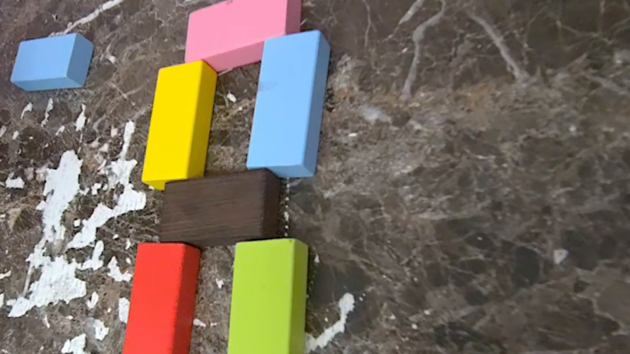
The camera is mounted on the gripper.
[INFO] estimated width of the brown bar (centimetres): 3
[INFO] camera depth of the brown bar (centimetres): 24
